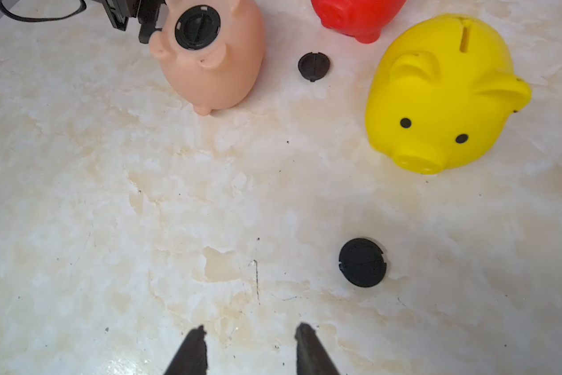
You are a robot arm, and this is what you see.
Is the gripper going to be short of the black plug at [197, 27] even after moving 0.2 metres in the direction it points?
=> Yes.
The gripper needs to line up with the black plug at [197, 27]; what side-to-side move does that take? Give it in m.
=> 0.050 to the left
